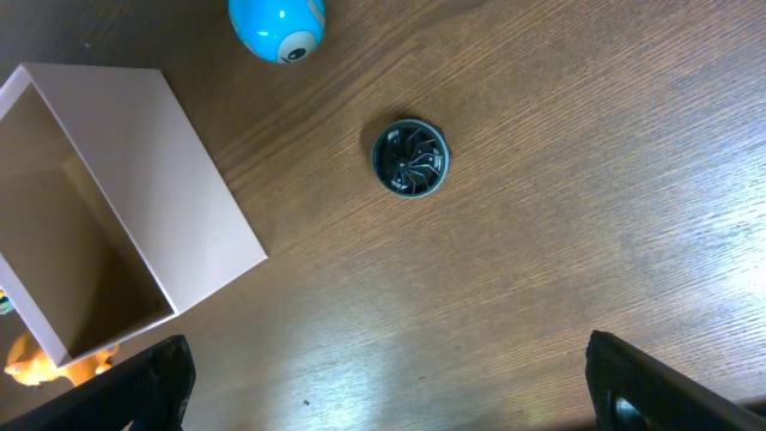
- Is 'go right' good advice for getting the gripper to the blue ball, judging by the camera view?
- no
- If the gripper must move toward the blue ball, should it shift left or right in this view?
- left
